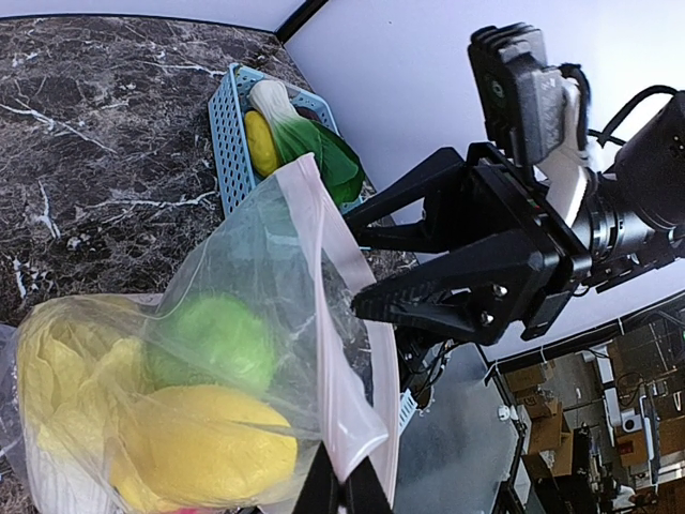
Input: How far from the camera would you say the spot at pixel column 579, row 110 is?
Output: 11.2 centimetres
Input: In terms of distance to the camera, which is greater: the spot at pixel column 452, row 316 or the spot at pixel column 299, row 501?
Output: the spot at pixel column 452, row 316
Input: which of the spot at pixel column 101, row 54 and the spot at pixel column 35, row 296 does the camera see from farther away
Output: the spot at pixel column 101, row 54
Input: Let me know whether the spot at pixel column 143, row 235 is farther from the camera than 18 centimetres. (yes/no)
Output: yes
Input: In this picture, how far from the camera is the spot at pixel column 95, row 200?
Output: 34.3 centimetres
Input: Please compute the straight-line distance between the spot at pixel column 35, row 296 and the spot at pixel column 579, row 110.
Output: 41.4 centimetres
